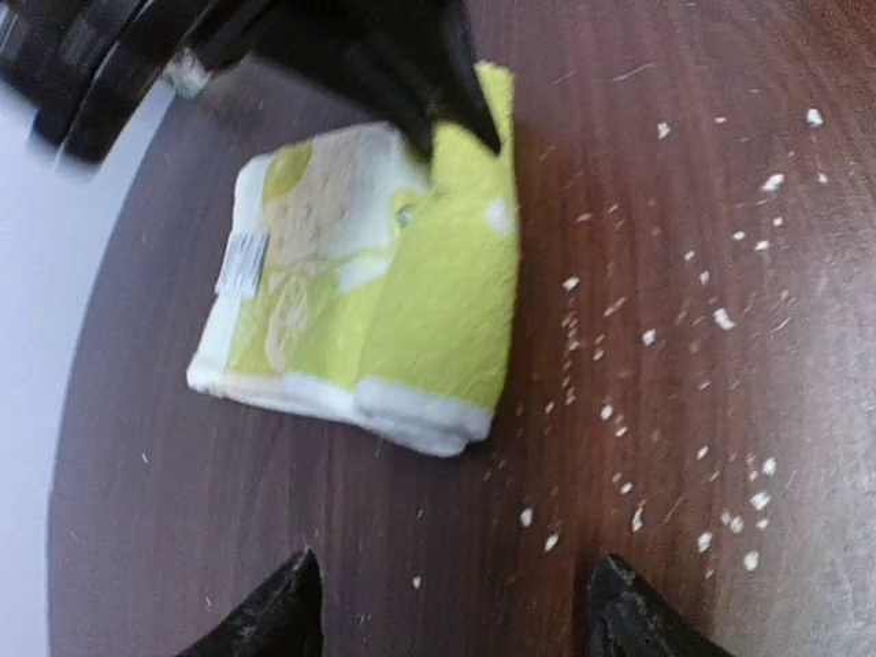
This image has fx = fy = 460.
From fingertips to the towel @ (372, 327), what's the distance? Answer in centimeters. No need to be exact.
6
